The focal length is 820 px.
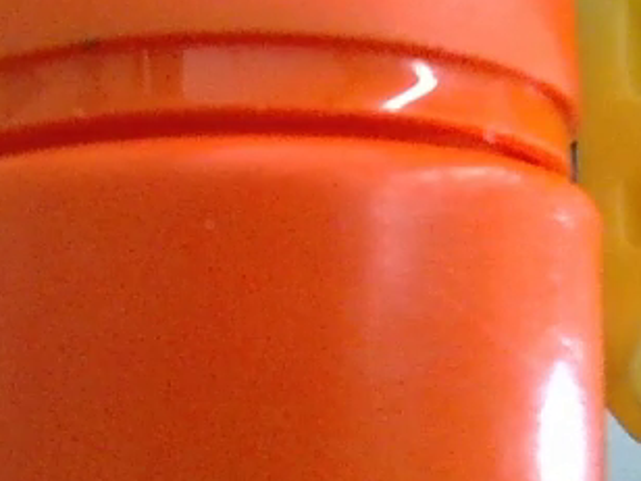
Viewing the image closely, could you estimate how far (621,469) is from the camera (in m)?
0.589

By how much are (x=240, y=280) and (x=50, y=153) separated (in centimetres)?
1.5

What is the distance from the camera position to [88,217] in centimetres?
4.8

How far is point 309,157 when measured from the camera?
0.160 ft

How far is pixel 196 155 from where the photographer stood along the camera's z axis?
4.8cm

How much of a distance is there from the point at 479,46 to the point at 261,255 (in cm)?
2.0

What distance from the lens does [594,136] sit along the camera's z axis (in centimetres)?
7.2

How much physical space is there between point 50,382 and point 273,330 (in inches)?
0.55

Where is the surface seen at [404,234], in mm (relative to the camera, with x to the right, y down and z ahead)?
(5, 0, 49)

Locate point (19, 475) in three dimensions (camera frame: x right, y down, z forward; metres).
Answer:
(-0.018, 0.014, 0.048)

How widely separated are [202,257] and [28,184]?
12 mm

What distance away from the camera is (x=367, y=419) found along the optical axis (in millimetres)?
48

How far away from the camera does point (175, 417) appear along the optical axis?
0.153 ft

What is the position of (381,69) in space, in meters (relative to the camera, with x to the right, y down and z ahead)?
(0.004, -0.011, 0.052)

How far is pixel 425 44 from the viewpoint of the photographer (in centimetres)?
5.3

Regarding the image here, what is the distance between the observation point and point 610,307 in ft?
0.216
